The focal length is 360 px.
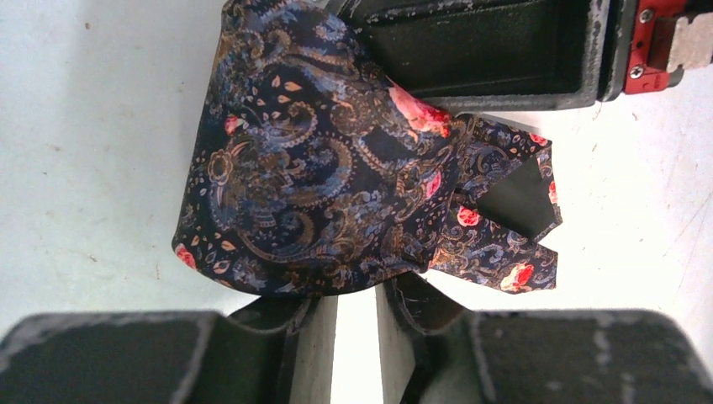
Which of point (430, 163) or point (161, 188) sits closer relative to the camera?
point (430, 163)

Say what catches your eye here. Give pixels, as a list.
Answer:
- rolled tie [287,168]

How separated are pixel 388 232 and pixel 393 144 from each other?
0.02 meters

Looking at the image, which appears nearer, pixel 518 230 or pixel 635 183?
pixel 518 230

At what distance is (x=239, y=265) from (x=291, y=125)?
0.114ft

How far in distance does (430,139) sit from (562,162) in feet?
0.47

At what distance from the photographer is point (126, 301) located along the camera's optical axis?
0.409 feet

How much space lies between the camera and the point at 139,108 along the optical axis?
11.4cm

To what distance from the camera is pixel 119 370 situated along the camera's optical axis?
31mm

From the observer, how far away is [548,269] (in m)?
0.19

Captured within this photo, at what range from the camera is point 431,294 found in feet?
0.29

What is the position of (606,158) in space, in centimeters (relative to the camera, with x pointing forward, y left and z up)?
(21.4, -14.8, 2.6)

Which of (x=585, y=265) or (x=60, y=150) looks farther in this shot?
(x=585, y=265)

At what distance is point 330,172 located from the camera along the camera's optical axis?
3.25 inches

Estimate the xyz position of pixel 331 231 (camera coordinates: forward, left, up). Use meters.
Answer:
(0.086, 0.006, -0.007)

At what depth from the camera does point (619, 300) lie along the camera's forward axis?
0.834 ft

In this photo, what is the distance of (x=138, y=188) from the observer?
0.12 m

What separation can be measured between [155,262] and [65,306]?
30 mm
